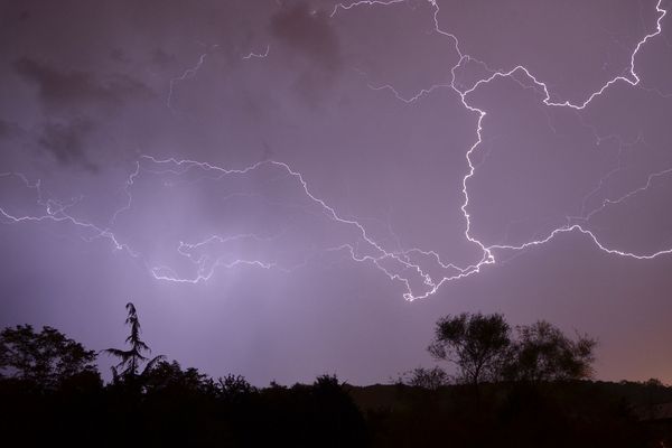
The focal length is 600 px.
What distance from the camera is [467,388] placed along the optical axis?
33.0 metres

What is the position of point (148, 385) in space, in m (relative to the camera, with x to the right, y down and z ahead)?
(-5.17, 4.46, 16.52)

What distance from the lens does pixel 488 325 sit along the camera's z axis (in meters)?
32.3

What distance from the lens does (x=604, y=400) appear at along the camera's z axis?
38.4 m

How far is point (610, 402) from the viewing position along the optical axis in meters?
34.4

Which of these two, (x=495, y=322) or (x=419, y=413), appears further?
(x=495, y=322)

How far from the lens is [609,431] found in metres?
18.6

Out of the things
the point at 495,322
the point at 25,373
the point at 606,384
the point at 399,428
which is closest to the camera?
the point at 399,428

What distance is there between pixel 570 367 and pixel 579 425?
1337 centimetres

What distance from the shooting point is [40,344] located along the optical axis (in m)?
24.9

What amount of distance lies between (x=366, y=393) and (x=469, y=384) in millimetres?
37906

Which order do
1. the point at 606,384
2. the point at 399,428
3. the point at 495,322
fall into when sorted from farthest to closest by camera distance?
the point at 606,384 > the point at 495,322 > the point at 399,428

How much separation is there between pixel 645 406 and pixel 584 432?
35667 mm

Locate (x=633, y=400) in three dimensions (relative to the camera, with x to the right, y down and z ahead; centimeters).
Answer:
(3572, 2119, 7200)

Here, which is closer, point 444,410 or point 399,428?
point 399,428

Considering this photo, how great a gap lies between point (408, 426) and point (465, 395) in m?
15.3

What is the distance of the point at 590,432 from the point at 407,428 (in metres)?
5.64

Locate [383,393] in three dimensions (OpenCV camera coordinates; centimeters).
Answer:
(541, 1930, 6819)

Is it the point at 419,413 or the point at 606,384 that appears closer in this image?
the point at 419,413

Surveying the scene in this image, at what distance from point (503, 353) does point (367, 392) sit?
39.9 meters

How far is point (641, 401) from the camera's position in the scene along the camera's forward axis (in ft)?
232

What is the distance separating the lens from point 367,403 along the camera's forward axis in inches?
2493

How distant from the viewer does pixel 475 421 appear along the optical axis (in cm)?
1911
